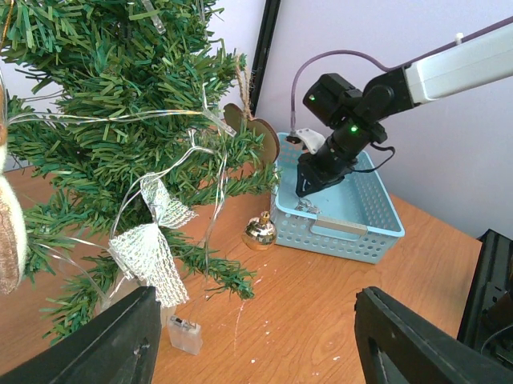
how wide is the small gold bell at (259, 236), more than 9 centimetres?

No

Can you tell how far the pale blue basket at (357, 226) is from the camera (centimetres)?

47.7 centimetres

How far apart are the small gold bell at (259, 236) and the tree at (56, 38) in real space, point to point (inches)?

9.4 inches

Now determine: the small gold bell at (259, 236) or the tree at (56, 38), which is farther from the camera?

The small gold bell

